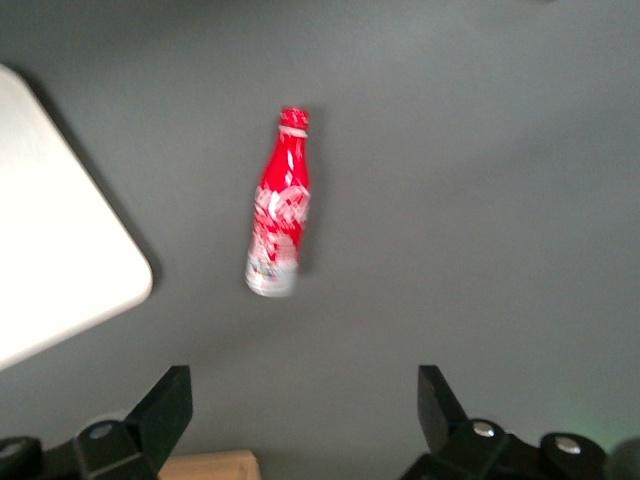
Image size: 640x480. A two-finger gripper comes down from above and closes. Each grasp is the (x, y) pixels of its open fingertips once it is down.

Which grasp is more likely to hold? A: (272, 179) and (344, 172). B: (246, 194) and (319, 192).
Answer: B

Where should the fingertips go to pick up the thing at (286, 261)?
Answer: [[246, 197], [317, 207]]

